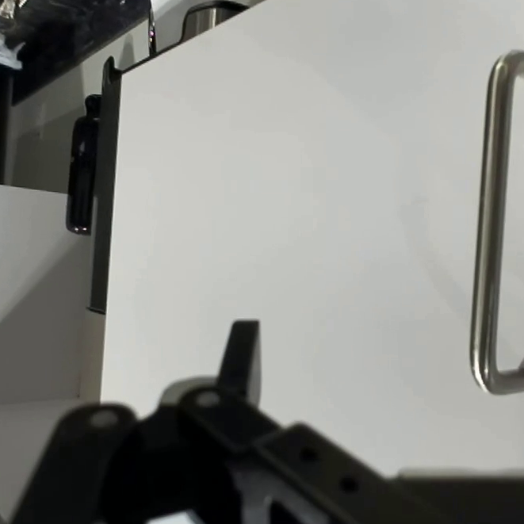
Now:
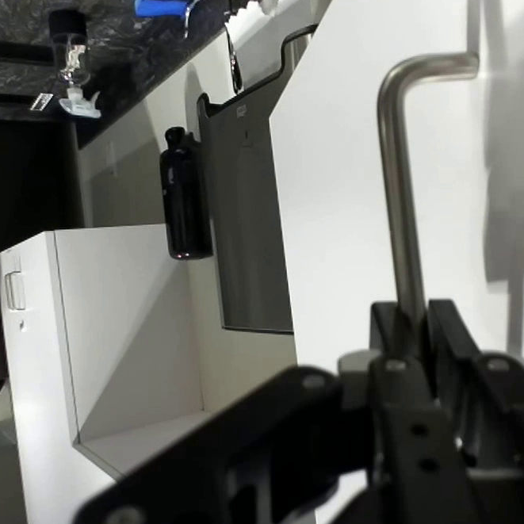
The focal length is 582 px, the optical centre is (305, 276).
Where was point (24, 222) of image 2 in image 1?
out of view
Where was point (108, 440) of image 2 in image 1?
out of view
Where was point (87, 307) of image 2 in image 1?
out of view
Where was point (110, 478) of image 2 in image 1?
out of view
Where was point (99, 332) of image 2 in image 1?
out of view
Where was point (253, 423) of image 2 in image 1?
on the gripper
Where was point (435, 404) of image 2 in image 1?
on the gripper
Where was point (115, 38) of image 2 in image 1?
out of view
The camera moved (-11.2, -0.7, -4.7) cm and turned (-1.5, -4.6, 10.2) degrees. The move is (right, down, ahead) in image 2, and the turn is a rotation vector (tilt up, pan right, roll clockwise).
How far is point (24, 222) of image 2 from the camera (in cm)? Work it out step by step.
Same point in image 1: out of view, so can't triangulate
Depth ≈ 195.6 cm
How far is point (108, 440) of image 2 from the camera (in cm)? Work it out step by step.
Same point in image 1: out of view, so can't triangulate
Depth ≈ 128.0 cm
